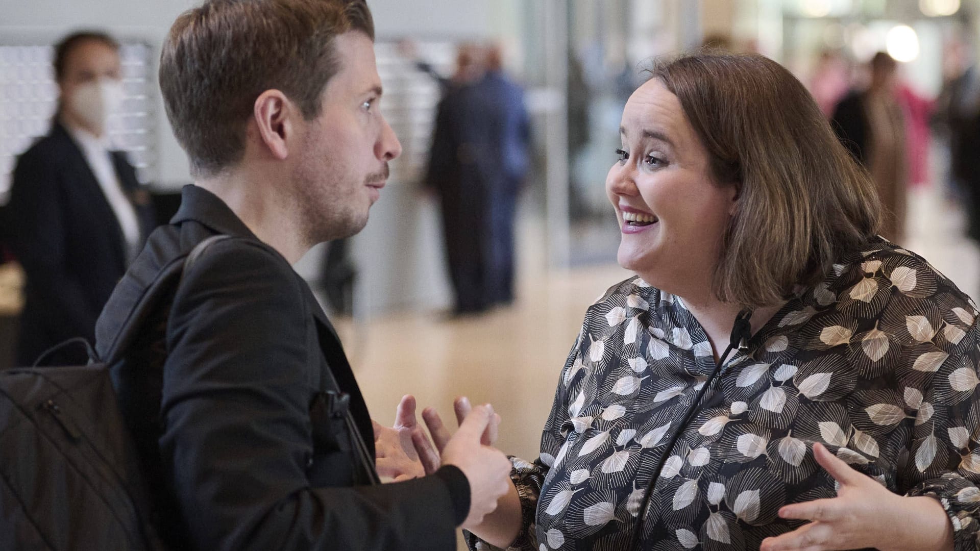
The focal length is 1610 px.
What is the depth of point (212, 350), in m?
1.609
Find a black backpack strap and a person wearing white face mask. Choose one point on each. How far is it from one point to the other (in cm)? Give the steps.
Black backpack strap: pixel (156, 295), depth ~ 164.3 cm
Person wearing white face mask: pixel (75, 205), depth ~ 357.3 cm
Offset across the image ~ 60.6 cm
Depth offset = 357.3 - 164.3 = 193.0 cm
Distance = sqrt(offset across the image**2 + depth offset**2) = sqrt(60.6**2 + 193.0**2) = 202.3 cm
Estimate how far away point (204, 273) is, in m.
1.631
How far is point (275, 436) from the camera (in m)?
1.610
